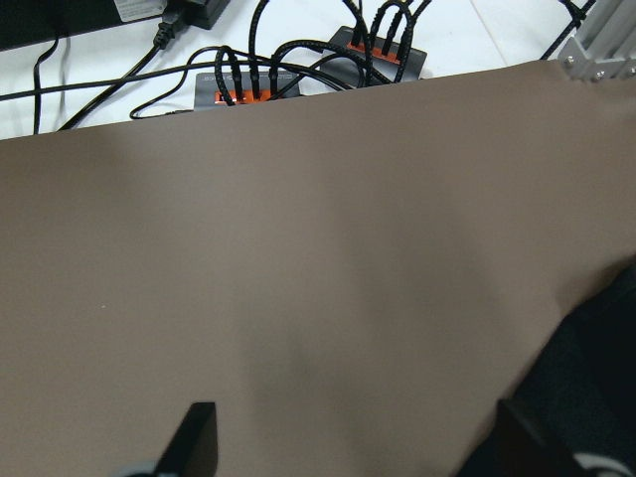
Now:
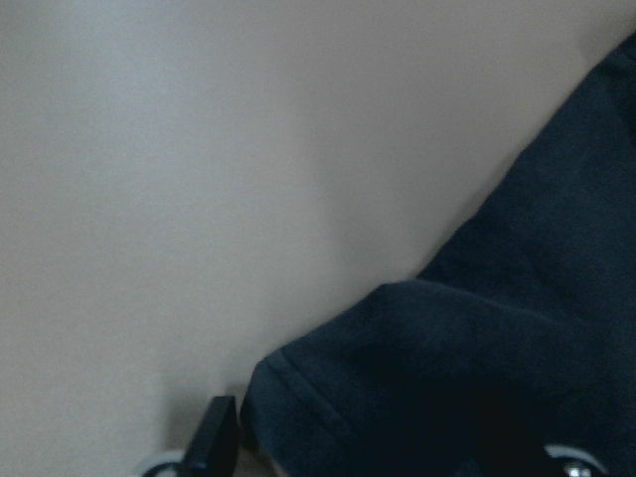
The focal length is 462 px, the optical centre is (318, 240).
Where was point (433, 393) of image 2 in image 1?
out of view
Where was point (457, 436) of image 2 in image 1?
out of view
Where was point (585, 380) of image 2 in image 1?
out of view
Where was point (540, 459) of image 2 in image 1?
on the gripper
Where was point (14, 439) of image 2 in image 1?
out of view
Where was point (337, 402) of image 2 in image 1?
out of view
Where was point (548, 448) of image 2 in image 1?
on the gripper
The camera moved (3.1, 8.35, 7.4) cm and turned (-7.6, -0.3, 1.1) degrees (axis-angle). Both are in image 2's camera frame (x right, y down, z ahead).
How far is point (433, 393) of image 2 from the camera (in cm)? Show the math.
Match in image 1: out of view, so can't triangulate
Depth by eye ≈ 14.8 cm
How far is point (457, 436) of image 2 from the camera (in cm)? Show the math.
Match in image 1: out of view, so can't triangulate
Depth by eye ≈ 14.6 cm
